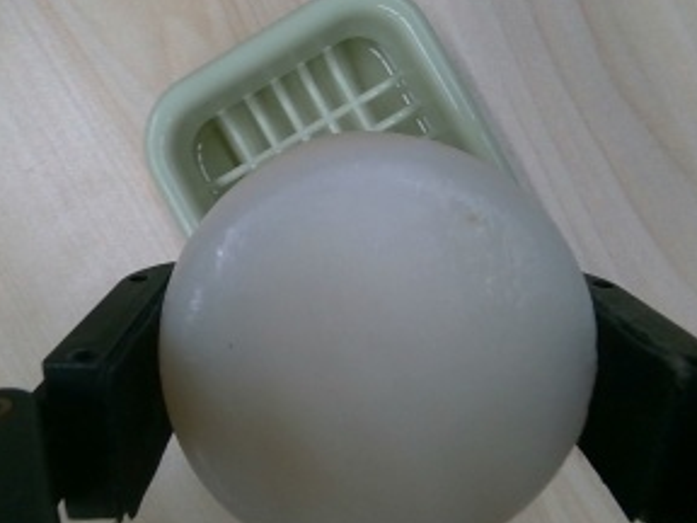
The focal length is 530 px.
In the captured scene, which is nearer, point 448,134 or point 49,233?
point 448,134

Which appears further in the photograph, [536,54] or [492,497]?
[536,54]

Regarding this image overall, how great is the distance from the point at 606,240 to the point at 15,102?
20.2 centimetres

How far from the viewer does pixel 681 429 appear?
70 millimetres

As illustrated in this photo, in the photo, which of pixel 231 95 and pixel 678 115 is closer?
pixel 231 95

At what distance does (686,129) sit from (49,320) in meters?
0.22

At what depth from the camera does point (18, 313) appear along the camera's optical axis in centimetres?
17.3

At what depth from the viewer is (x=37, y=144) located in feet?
0.55

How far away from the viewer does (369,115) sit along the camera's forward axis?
154 mm

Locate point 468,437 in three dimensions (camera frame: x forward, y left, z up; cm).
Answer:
(7.6, -1.7, -2.5)

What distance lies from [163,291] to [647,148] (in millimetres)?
162

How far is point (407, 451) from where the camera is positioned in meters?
0.07

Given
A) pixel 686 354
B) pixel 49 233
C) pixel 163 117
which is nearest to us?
pixel 686 354

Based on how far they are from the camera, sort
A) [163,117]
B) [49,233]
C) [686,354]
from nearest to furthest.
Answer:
1. [686,354]
2. [163,117]
3. [49,233]

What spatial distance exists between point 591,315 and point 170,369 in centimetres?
6.3

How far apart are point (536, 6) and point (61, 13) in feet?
0.50

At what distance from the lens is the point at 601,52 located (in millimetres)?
173

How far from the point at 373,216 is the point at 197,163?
0.09 m

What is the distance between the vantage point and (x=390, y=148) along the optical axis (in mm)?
76

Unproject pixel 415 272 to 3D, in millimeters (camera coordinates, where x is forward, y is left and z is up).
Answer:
(72, -9, -1)

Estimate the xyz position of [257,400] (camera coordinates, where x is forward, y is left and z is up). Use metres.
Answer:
(0.074, 0.013, -0.020)

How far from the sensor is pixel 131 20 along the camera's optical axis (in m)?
0.17

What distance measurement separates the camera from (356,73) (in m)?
0.15
